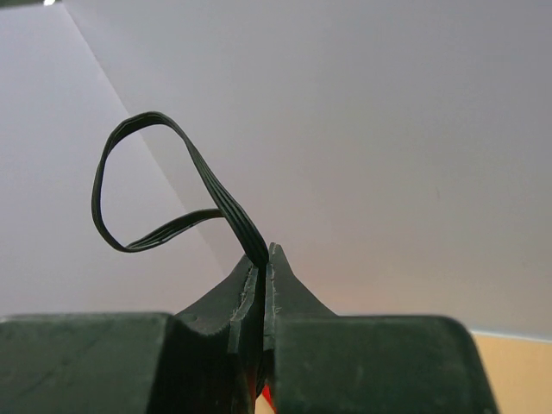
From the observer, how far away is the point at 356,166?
2.064 ft

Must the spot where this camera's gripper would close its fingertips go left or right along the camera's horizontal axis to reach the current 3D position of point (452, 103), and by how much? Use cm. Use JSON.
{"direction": "right", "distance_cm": 25.9}

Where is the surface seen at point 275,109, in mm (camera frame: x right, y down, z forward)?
(-4, -192, 652)

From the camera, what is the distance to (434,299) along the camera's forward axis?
69.9 centimetres

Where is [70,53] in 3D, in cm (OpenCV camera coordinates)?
(-45.8, -34.3, 74.3)

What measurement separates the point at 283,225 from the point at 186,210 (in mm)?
296

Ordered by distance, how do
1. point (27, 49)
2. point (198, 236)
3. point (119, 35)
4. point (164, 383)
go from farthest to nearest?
point (198, 236), point (119, 35), point (27, 49), point (164, 383)

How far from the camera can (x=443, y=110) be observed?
50.2 cm

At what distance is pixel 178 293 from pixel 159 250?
131 millimetres

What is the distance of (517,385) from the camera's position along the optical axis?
0.575m

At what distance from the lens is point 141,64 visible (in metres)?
0.772

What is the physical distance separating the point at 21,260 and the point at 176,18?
0.554 meters

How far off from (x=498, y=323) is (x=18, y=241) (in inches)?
36.81

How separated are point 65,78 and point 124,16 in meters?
0.186

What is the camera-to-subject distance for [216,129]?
76.2 cm

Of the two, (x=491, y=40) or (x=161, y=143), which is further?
(x=161, y=143)

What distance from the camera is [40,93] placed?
2.271 feet

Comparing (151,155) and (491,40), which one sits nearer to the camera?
(491,40)

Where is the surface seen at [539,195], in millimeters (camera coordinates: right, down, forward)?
(385, -21, 495)

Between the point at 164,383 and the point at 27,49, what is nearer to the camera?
the point at 164,383

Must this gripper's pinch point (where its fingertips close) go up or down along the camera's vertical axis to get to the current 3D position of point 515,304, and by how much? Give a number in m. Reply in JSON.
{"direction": "down", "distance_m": 0.152}

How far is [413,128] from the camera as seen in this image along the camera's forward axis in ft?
1.768

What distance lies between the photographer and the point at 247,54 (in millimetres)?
619

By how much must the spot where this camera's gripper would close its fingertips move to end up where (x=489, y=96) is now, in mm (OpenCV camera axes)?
(296, -175, 313)

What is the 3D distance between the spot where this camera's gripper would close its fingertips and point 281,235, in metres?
0.692

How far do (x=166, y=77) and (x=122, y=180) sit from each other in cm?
26.3

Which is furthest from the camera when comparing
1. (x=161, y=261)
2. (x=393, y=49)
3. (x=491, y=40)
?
(x=161, y=261)
